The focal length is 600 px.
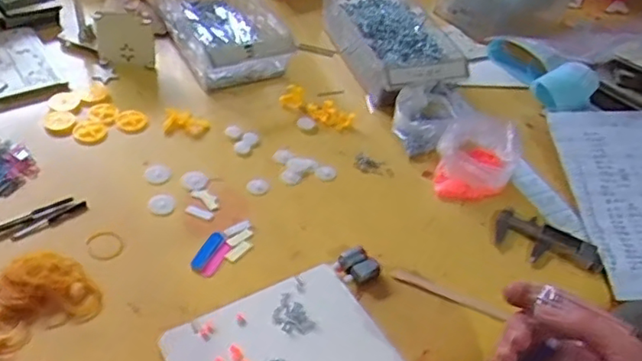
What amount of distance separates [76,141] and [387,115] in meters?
0.39

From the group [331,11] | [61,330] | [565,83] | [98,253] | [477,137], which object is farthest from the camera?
[331,11]

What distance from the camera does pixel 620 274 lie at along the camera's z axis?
0.64m

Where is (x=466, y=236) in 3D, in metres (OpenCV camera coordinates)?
(0.162, 0.063, 0.672)

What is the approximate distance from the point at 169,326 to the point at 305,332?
0.12 meters

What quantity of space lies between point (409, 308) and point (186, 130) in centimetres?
34.4

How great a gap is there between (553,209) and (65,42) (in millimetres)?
680

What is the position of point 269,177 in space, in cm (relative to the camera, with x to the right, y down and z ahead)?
(-5.9, -0.4, 69.1)

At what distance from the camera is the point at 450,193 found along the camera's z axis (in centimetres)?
70.2

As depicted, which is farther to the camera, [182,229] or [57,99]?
[57,99]

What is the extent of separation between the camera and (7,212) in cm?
61.3

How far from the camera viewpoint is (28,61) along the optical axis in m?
0.79

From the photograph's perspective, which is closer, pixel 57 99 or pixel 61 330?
pixel 61 330

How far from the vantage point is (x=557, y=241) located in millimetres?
654

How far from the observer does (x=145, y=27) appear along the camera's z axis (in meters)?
0.79

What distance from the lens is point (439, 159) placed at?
708mm

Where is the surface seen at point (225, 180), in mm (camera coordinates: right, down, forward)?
(-107, 0, 675)

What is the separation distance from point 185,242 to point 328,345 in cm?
18.5

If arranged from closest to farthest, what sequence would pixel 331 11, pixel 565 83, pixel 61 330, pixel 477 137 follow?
pixel 61 330
pixel 477 137
pixel 565 83
pixel 331 11

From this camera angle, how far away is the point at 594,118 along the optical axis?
788mm

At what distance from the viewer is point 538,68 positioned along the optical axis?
89.1 cm

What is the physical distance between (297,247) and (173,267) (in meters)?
0.12

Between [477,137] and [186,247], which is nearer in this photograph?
[186,247]
